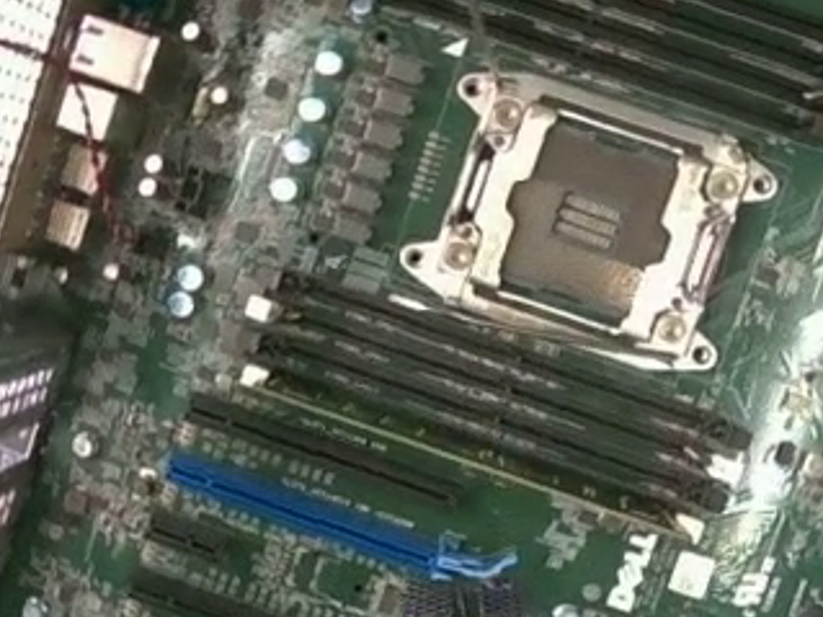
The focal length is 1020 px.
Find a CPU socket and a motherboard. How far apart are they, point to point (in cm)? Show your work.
CPU socket: at (586, 231), depth ≈ 31.8 cm
Motherboard: at (499, 251), depth ≈ 31.6 cm
Offset in the image plane ≈ 2.8 cm
Depth offset = 31.8 - 31.6 = 0.2 cm
Total distance = √(offset in the image plane² + depth offset²) = √(2.8² + 0.2²) = 2.8 cm
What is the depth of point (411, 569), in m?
0.33
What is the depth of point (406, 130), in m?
0.32
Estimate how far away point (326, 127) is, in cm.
32.2
